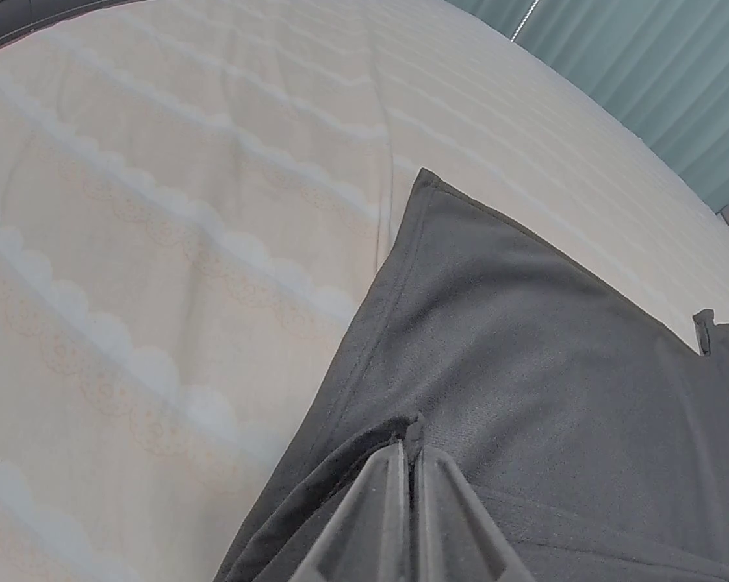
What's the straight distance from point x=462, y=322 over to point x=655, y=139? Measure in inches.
63.5 in
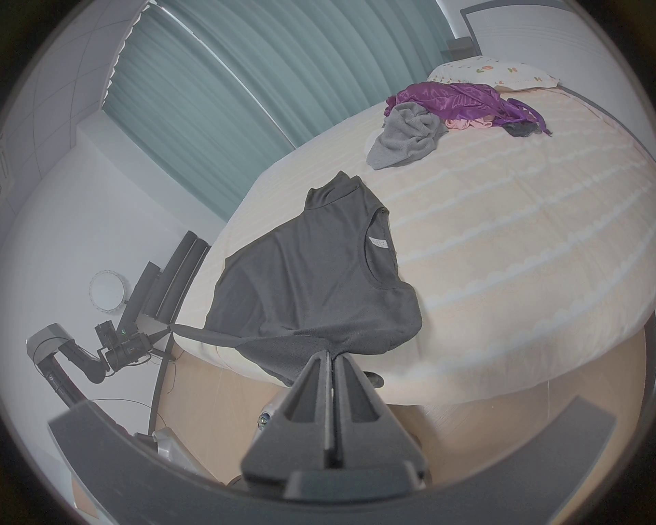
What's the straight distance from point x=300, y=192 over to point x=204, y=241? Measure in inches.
87.6 in
